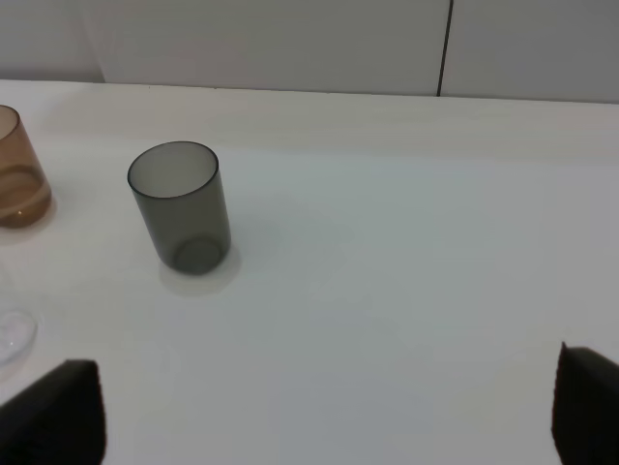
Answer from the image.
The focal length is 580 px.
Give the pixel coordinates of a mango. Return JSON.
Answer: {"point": null}
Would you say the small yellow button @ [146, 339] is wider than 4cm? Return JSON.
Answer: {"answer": null}
